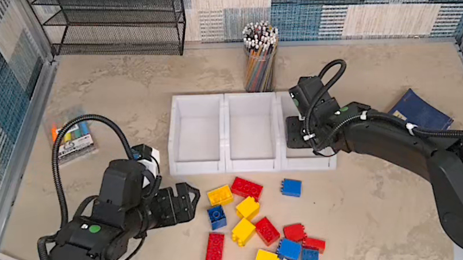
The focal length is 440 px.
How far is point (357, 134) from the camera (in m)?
0.680
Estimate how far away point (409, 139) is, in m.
0.594
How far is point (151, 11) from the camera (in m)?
1.179
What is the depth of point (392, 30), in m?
1.252
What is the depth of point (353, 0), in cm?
117.5
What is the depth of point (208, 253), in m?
0.857
